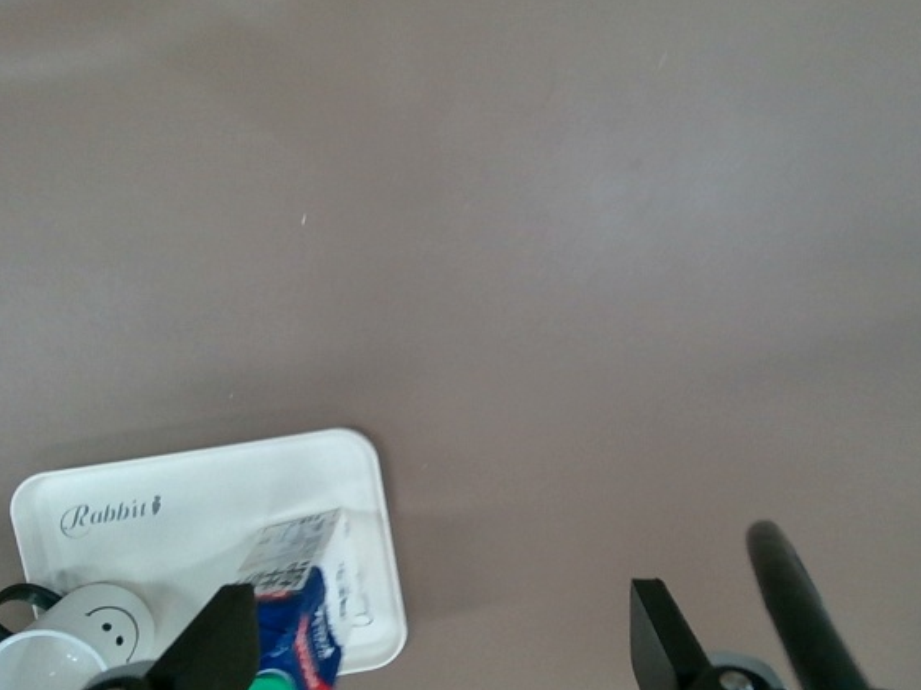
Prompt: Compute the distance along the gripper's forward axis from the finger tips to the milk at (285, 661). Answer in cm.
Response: That'd be 19.2 centimetres.

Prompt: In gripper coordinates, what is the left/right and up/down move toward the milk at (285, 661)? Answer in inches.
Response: Move 4.1 inches left and 5.5 inches down.

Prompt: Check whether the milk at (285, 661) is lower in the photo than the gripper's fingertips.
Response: Yes.

